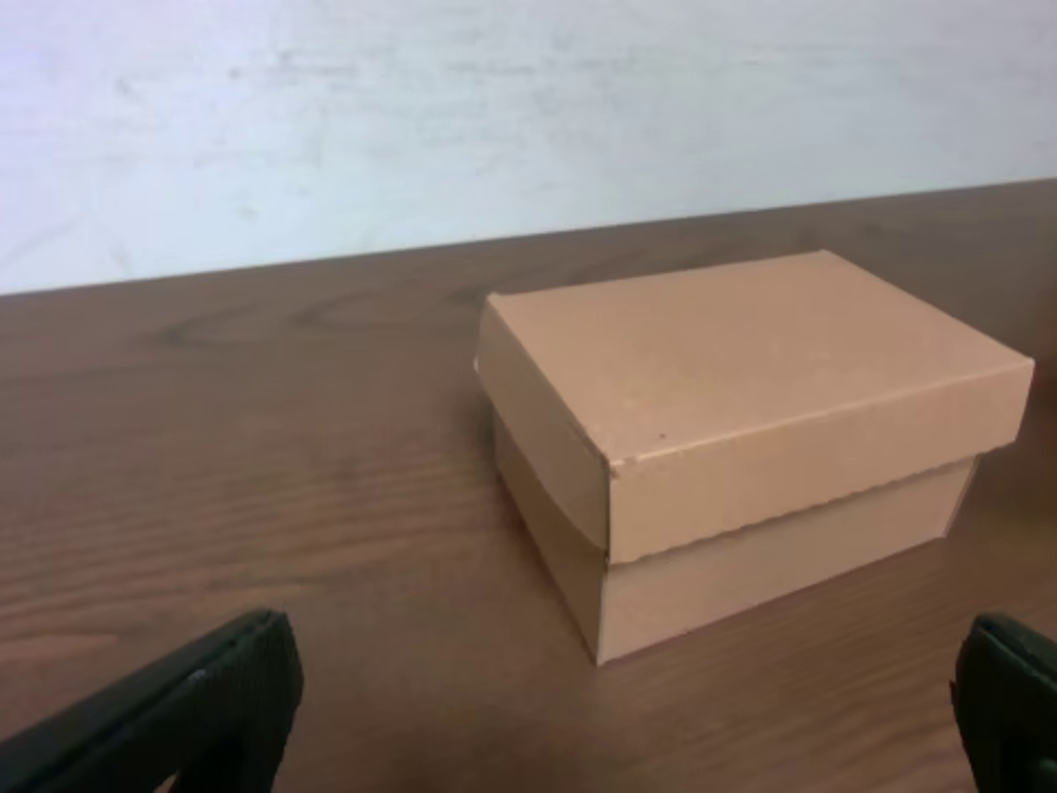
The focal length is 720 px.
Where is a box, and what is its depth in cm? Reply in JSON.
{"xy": [752, 408], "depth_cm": 25.4}
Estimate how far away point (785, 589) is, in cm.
31.9
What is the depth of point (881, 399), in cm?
26.7
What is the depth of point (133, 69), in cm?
46.4
